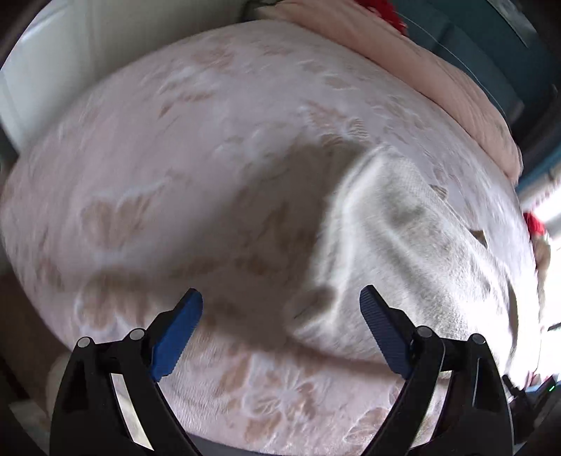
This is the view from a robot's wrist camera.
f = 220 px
Determine whether point 384,120 is positioned farther from the camera than point 218,55. Reply YES or NO. Answer: YES
Determine whether point 166,347 is positioned farther from the camera than point 143,145. Reply YES or NO. Answer: NO
Determine whether point 117,335 is positioned farther from the camera than point 247,196. Reply YES or NO. Answer: NO
how far away is point 247,196 from point 117,335
Use mm. Leave out the unit. Answer: 157
